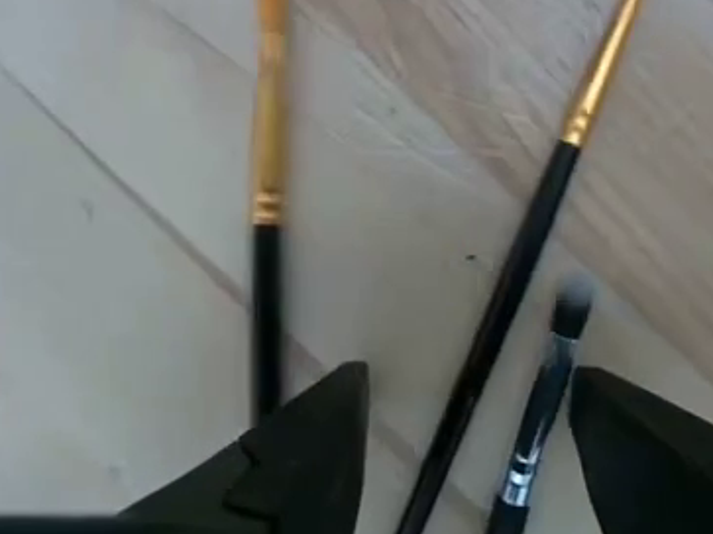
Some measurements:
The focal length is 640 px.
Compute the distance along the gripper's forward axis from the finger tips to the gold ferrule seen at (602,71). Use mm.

roughly 10mm

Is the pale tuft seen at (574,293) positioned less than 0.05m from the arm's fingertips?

yep

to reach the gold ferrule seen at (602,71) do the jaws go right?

yep

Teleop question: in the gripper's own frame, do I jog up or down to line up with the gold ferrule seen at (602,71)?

up

